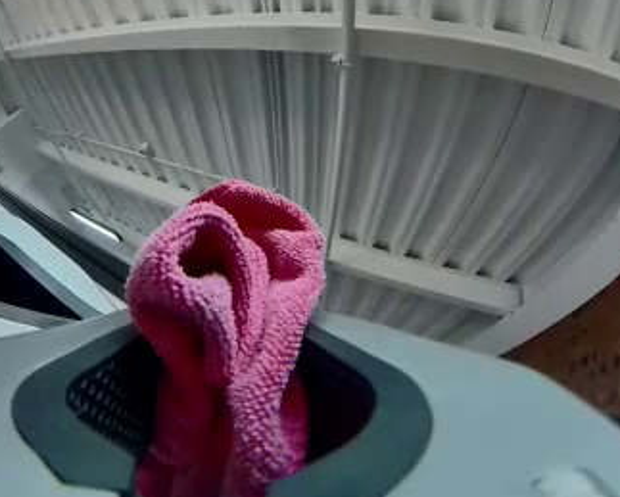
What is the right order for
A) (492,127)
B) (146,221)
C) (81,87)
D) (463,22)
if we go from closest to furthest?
(463,22) → (492,127) → (81,87) → (146,221)

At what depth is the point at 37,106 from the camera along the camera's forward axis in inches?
82.03

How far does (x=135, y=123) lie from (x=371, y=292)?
2.363 m

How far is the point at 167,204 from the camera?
2.290 meters

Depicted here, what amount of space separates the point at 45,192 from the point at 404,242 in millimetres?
4456

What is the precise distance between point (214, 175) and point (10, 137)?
10.121ft

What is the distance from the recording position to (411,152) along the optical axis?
4.371 feet

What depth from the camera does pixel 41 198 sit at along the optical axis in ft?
9.690

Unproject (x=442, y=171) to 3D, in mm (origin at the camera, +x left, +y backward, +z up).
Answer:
(-645, -1370, 334)

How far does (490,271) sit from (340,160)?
1347 mm

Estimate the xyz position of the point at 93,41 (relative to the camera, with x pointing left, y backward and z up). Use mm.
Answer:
(1180, -1031, 1116)

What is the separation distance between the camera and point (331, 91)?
1168 mm

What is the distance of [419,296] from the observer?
2.377m

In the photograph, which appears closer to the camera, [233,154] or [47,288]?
[47,288]

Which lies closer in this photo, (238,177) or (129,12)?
(129,12)

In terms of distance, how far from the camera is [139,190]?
2315mm

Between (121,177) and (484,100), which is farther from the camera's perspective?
(121,177)

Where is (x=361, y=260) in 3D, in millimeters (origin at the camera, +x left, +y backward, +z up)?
(-348, -2052, -81)

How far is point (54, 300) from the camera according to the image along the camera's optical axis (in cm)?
8.6

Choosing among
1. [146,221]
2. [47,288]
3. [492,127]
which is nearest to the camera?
[47,288]

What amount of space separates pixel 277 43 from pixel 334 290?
2233mm

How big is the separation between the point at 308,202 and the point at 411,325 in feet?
5.628

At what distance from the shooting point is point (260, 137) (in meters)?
1.528
